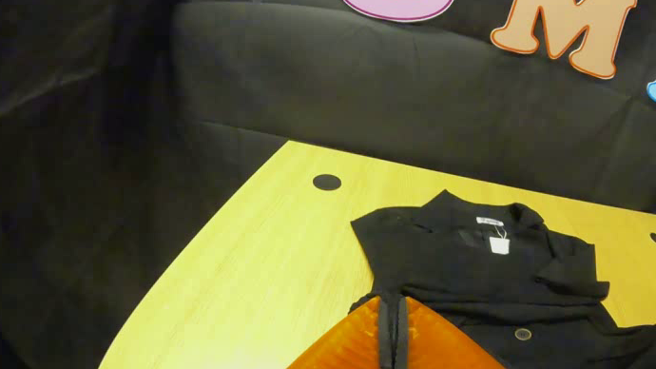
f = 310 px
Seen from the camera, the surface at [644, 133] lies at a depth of 33.1 cm.
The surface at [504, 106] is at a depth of 41.5 cm.
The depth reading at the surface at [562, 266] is 27.7 cm.
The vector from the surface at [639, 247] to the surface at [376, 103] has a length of 56.1 cm.
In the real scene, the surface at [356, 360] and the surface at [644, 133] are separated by 66.8 cm, point to point.
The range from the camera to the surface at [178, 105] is 59.2 cm.
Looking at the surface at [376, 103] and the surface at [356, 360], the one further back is the surface at [376, 103].
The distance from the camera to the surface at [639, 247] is 29.7 cm.
